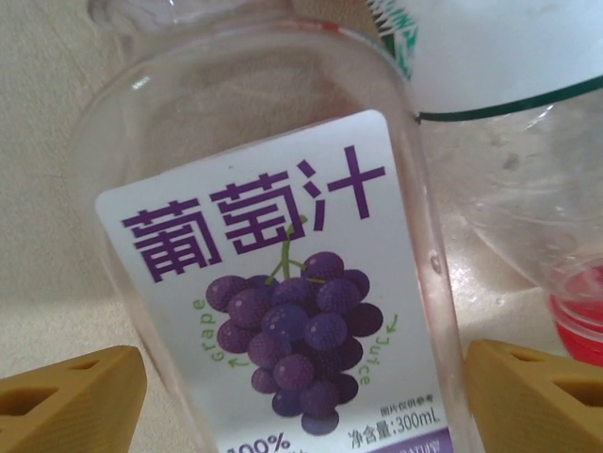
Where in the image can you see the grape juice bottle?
[272,283]

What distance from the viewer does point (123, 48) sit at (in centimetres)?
9.3

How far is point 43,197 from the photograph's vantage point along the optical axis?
10.3cm

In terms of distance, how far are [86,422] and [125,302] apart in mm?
42

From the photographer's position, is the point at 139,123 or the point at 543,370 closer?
the point at 543,370

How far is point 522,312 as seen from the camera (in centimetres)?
12.6

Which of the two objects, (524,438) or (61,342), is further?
(61,342)

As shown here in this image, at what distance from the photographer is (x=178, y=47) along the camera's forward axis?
94 millimetres

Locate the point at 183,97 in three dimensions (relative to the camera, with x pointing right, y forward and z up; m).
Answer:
(-0.031, 0.098, 0.034)

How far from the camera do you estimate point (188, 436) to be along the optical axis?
0.429ft

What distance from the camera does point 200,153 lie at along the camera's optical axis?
101 mm

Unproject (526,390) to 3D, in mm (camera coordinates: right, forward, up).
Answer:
(44, 69, -32)

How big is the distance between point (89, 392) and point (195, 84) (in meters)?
0.076

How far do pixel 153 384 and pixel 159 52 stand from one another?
0.103m

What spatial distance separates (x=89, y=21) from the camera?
0.091 m

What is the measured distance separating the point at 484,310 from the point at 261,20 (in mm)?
114

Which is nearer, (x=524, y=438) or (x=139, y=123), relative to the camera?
(x=524, y=438)

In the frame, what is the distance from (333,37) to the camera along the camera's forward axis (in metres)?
0.095
